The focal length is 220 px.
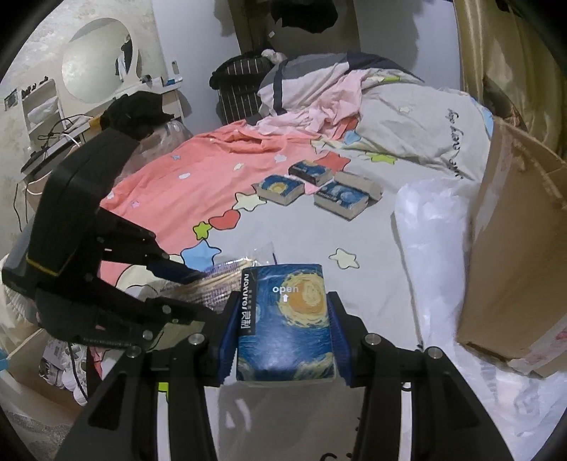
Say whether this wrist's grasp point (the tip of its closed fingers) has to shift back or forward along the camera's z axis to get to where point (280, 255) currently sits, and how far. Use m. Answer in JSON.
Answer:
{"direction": "forward", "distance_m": 0.109}

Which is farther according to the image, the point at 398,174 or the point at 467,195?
the point at 398,174

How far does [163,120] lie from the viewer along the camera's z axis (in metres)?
0.545

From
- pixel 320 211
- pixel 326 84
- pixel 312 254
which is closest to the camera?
pixel 312 254

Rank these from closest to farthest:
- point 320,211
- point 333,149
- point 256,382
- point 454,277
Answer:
point 256,382, point 454,277, point 320,211, point 333,149

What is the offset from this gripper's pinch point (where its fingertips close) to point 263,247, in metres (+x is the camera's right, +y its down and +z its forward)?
(-0.025, -0.031, 0.122)

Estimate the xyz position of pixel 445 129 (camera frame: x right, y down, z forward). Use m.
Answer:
(0.365, -0.252, 0.337)

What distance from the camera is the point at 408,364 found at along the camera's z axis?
0.199 feet

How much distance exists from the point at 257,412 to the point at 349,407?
0.068 meters

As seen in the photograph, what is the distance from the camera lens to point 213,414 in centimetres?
12.3

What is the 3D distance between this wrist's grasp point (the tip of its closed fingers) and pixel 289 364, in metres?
0.049

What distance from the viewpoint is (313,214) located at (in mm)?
284

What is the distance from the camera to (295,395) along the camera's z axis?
0.131 metres

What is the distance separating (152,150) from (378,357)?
73.6 centimetres

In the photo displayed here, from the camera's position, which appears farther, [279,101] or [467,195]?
[279,101]

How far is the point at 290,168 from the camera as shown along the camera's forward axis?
1.175 ft

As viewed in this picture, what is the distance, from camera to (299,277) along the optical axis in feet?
0.354

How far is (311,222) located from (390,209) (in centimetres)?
11.1

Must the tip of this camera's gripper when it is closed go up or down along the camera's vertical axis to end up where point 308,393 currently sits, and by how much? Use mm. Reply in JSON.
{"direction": "down", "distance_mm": 75}

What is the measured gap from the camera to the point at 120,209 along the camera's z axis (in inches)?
16.13

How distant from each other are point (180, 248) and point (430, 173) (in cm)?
45.1

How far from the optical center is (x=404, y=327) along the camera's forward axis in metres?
0.151

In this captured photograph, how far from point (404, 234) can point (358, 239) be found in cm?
5.4

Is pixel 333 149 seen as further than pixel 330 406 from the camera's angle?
Yes

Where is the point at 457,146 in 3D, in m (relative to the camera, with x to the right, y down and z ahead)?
(0.384, -0.211, 0.330)

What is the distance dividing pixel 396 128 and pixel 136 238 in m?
0.510

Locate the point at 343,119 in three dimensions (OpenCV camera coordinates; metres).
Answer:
(0.156, -0.315, 0.481)
